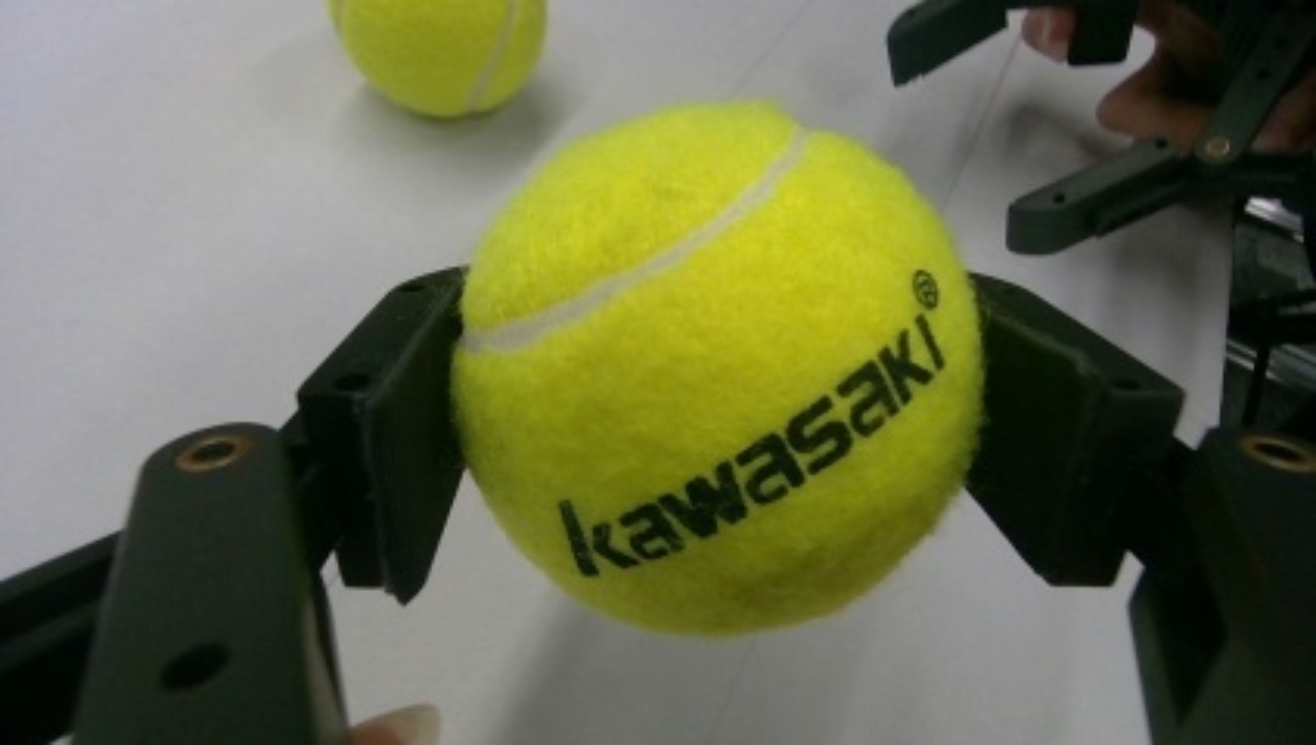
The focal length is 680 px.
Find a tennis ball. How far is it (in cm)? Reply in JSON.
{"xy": [718, 355], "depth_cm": 5.5}
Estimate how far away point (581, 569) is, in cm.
6.5
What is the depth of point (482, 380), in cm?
6.7
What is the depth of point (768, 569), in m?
0.06
